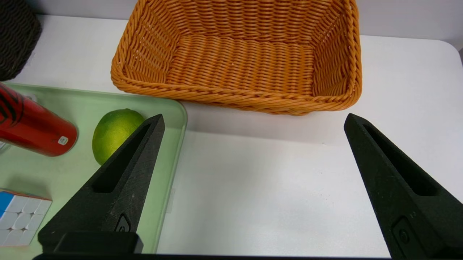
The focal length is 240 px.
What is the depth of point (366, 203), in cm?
29.0
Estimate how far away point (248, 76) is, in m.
0.362
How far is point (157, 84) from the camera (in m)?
0.270
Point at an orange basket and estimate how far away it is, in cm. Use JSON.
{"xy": [239, 61], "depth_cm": 37.4}
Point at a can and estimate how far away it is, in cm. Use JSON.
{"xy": [32, 126], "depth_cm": 27.2}
